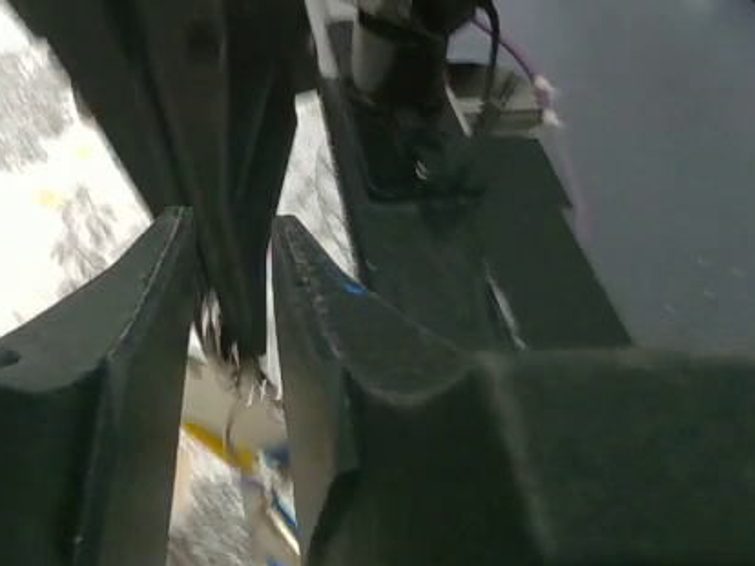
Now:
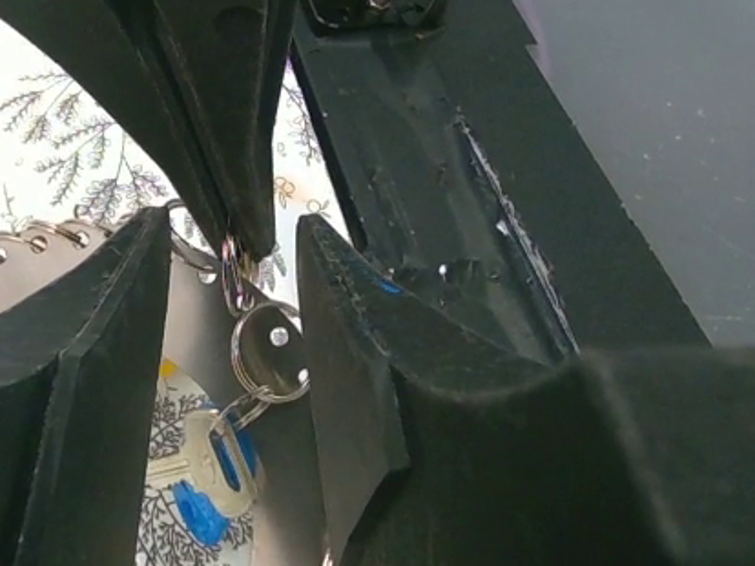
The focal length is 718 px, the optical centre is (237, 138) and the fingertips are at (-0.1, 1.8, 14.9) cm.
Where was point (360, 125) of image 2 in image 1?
[400, 277]
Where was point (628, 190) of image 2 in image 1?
[642, 335]
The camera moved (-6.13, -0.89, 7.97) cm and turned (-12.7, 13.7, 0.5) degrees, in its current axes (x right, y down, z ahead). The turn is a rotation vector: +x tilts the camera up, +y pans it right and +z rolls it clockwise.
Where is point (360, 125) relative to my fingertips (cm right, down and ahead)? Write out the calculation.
Same point in image 1: (400, 277)
Lens distortion: small
Corrected for the turn = (400, 277) rotated by (12.7, -13.7, -0.5) degrees = (224, 113)
Disparity in x = 224 − 360 = -136 px
Pixels from centre = 224 − 237 = -13 px
Depth = (focal length × move right − pixels from centre × move ahead) ÷ disparity = (718 × (-6.13) − (-13) × 7.97) ÷ (-136) = (-4401.34 − (-103.61)) ÷ (-136) = -4297.73 ÷ (-136) = 31.6 cm
Right of the camera = (x − centre x) × depth ÷ focal length = (360 − 237) × 31.6 ÷ 718 = 5.4 cm
Down from the camera = (y − centre y) × depth ÷ focal length = (125 − 138) × 31.6 ÷ 718 = -0.6 cm
From the fingertips = (right, down, depth) − fingertips = (5.4, -0.6, 31.6) − (-0.1, 1.8, 14.9) = (5.5, -2.4, 16.7) cm
Would the fingertips close on that exact spot? no
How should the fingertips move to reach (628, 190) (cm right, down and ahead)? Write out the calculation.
Same point in image 1: (642, 335)
Lens distortion: small
Corrected for the turn = (642, 335) rotated by (12.7, -13.7, -0.5) degrees = (431, 158)
Disparity in x = 431 − 628 = -197 px
Pixels from centre = 431 − 237 = 194 px
Depth = (focal length × move right − pixels from centre × move ahead) ÷ disparity = (718 × (-6.13) − 194 × 7.97) ÷ (-197) = (-4401.34 − 1546.18) ÷ (-197) = -5947.52 ÷ (-197) = 30.2 cm
Right of the camera ≈ 16.6 cm
Down from the camera ≈ 2.2 cm
From the fingertips = (right, down, depth) − fingertips = (16.6, 2.2, 30.2) − (-0.1, 1.8, 14.9) = (16.7, 0.4, 15.3) cm
Would the fingertips close on that exact spot? no
